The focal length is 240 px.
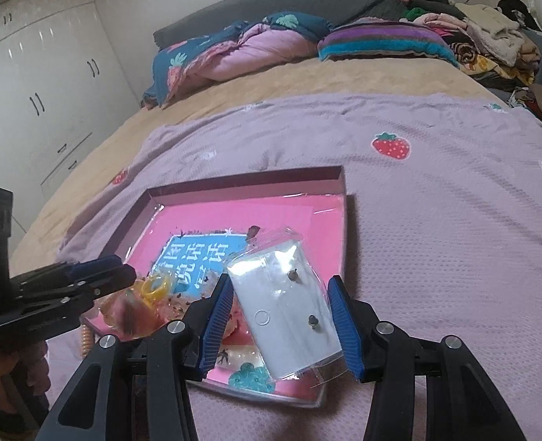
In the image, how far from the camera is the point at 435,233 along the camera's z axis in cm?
19.1

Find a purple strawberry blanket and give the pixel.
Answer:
[458, 207]

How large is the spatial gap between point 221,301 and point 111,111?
9.421 feet

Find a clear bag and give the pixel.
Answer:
(288, 309)

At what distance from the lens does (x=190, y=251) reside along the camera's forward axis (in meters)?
0.271

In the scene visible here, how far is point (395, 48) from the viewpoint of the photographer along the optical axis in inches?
27.84

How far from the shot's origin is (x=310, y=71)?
0.777 metres

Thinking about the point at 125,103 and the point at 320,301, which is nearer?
the point at 320,301

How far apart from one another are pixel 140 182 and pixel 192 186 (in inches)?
7.89

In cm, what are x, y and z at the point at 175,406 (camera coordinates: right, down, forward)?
(-2.3, 4.4, 4.1)

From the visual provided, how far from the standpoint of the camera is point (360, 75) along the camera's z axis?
0.609 m

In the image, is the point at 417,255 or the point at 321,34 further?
the point at 321,34

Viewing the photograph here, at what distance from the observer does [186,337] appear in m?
0.070

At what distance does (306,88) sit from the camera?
615 millimetres

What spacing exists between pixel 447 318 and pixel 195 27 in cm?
234.3

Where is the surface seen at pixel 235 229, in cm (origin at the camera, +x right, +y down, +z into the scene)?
(-4.1, 1.0, 28.0)

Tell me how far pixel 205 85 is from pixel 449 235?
1.318 meters

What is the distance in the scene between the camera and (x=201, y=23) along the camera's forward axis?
4.844 feet

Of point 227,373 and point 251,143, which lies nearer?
point 227,373
